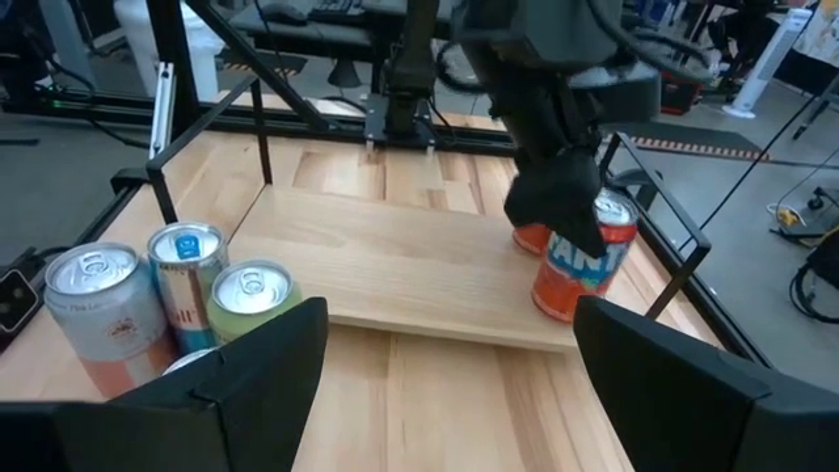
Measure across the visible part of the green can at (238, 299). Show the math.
True size ≈ 5.9 cm
Edges: (209, 315), (287, 273)
Apparent size = sqrt((287 - 209)^2 + (315 - 273)^2) = 89 px
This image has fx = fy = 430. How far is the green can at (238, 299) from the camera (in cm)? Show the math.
Distance = focal length * true size / apparent size = 430 * 5.9 / 89 = 28.5 cm
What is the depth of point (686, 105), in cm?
342.1
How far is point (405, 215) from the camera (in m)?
0.518
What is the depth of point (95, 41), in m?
2.838
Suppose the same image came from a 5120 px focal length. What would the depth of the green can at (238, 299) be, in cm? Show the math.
Distance = focal length * true size / apparent size = 5120 * 5.9 / 89 = 339.4 cm
